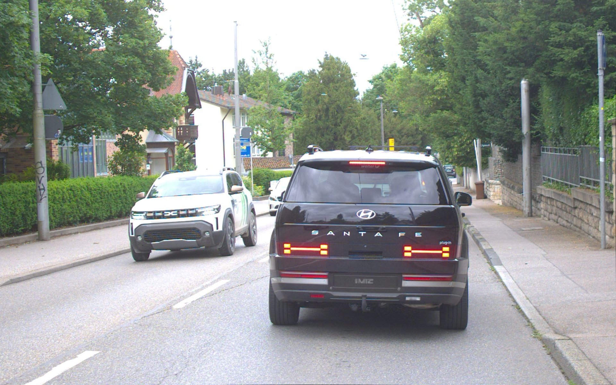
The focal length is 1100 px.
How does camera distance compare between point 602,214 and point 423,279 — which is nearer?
point 423,279

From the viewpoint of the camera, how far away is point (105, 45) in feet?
116

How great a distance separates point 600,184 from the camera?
21817 millimetres

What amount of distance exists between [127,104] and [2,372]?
1221 inches

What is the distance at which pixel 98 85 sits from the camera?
35325 millimetres

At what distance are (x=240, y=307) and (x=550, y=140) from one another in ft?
68.1

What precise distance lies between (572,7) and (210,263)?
26.2 ft

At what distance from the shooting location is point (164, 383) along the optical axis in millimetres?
8057

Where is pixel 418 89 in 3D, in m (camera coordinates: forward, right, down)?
(68.12, 6.97, -6.12)

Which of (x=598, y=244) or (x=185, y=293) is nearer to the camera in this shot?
(x=185, y=293)

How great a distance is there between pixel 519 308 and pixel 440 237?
11.5ft

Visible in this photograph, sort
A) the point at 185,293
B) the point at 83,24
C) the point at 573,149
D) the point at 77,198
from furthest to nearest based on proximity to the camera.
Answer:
1. the point at 83,24
2. the point at 77,198
3. the point at 573,149
4. the point at 185,293

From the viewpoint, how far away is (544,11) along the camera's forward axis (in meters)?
20.5

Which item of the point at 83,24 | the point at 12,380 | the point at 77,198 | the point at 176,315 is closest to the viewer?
the point at 12,380

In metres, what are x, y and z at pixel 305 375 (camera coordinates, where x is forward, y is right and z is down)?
(8.25, -0.01, 1.40)

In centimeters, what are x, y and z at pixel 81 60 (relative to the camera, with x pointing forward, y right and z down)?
(3494, -712, -405)

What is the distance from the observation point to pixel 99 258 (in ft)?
68.0

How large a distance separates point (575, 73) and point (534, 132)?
35.2 ft

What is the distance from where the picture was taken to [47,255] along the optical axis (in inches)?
850

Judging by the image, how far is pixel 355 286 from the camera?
374 inches

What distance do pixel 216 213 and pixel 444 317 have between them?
10.1m

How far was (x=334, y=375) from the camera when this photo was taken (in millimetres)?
8505

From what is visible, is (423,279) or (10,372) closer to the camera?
(10,372)
